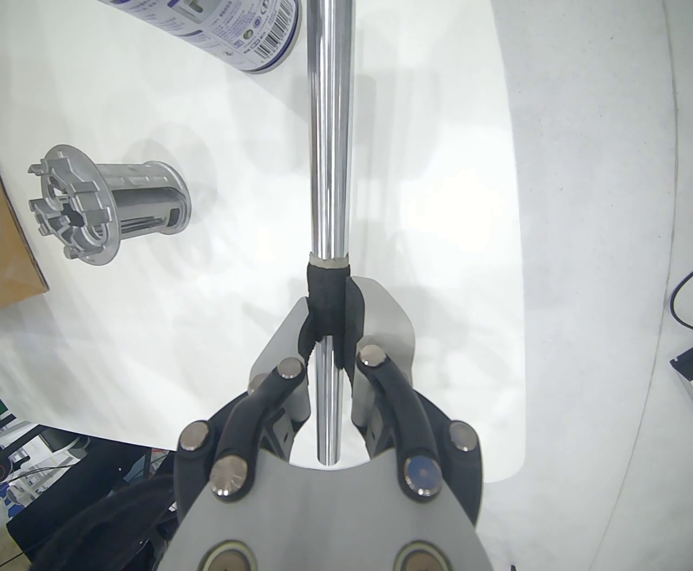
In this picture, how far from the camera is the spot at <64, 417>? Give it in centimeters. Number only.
39.9

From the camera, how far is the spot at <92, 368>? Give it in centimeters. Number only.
29.3

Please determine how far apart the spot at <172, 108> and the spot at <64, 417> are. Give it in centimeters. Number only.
53.8

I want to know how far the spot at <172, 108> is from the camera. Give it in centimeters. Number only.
13.9

